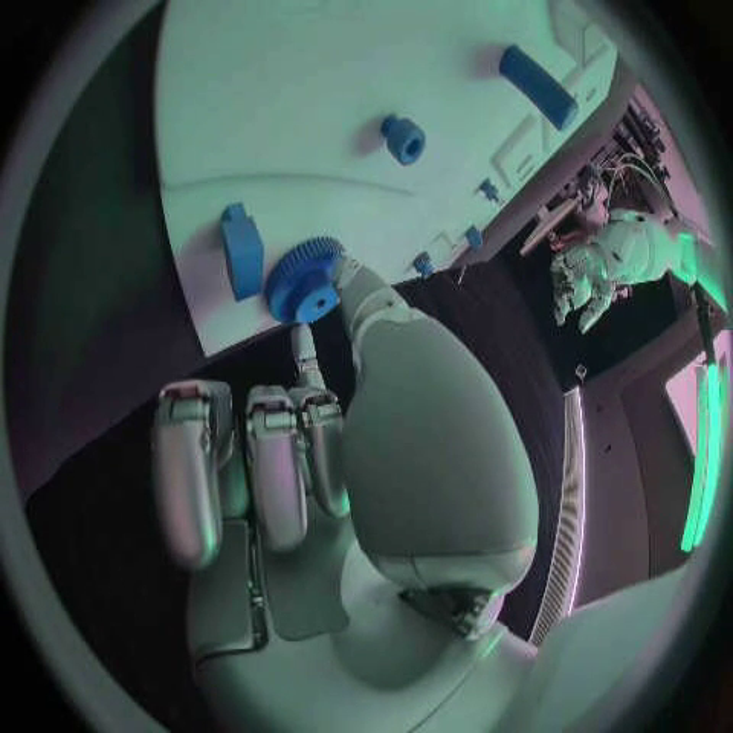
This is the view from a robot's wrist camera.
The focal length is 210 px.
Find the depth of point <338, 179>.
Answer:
~8.7 centimeters
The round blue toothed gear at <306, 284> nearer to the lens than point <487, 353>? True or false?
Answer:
true
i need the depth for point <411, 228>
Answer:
~17.0 centimeters
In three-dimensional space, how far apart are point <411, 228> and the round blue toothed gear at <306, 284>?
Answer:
~11.2 centimeters
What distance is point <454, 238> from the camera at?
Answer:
~25.4 centimeters
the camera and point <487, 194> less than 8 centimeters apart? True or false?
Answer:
false
